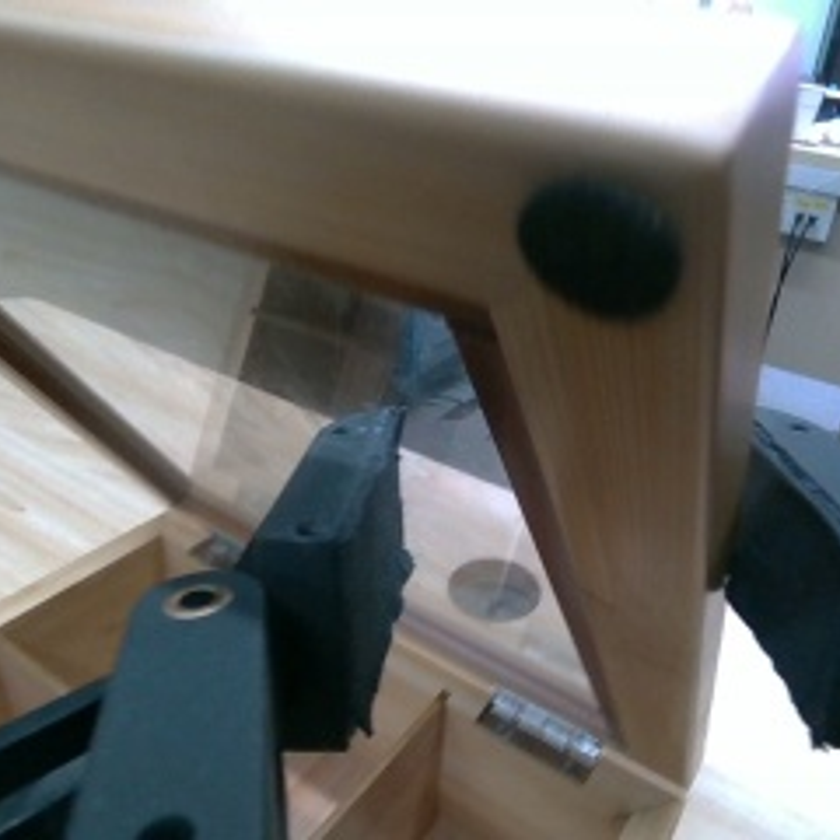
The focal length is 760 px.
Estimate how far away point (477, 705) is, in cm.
24.4
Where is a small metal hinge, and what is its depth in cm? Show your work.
Location: (544, 729)
Edge pixels: (489, 704), (596, 764)
Size in pixels = sqrt((596 - 489)^2 + (764 - 704)^2) = 123 px
Physical size: about 3.7 cm
Depth = focal length * physical size / size in pixels = 760 * 3.7 / 123 = 22.9 cm
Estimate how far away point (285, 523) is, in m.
0.072
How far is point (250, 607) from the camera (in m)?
0.067
